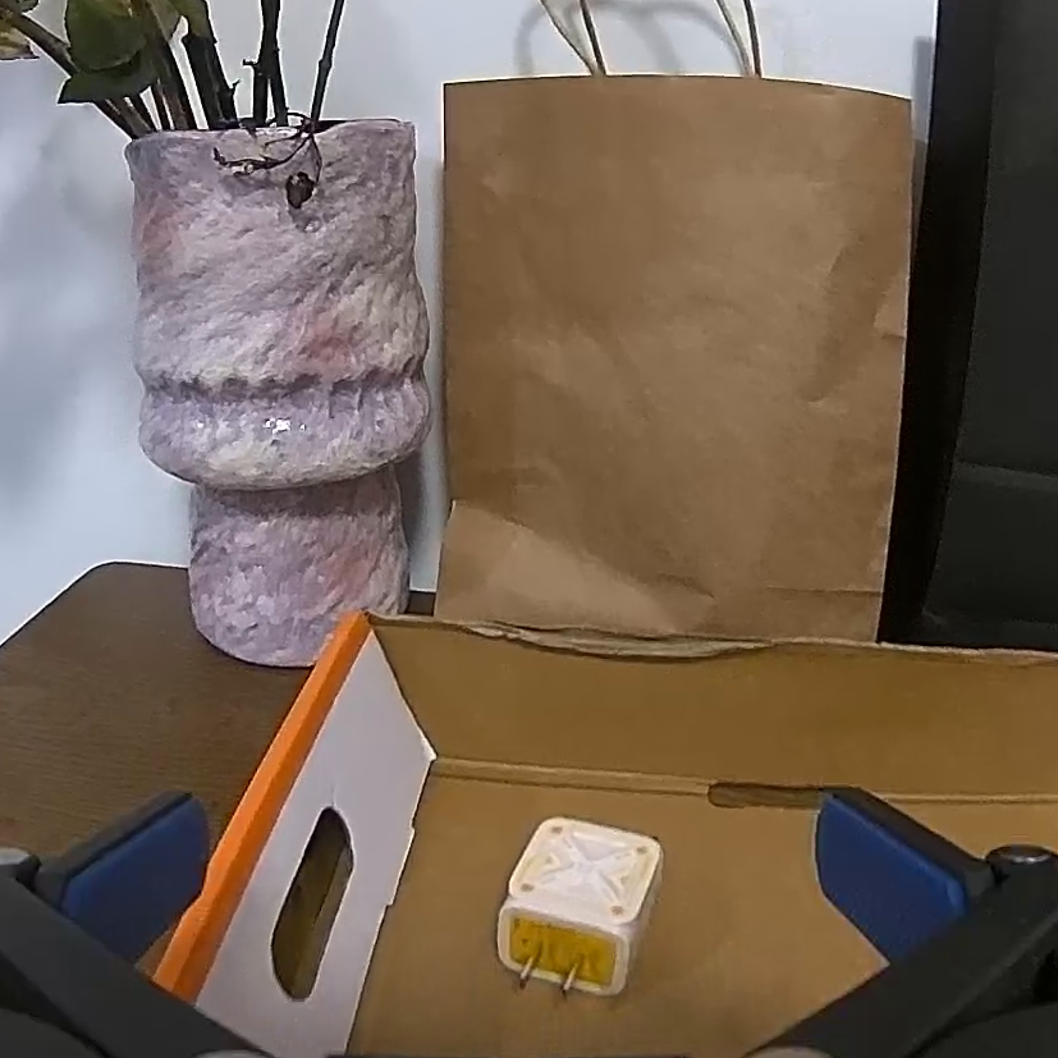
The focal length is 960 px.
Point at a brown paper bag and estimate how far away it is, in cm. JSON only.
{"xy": [674, 347], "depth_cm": 40.0}
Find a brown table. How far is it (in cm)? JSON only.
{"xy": [33, 679], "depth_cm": 42.8}
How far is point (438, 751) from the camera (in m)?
0.372
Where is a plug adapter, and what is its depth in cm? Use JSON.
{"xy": [581, 905], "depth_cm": 26.7}
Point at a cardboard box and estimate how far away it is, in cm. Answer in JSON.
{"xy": [789, 700], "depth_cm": 34.7}
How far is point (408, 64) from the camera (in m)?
0.429
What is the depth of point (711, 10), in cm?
39.4
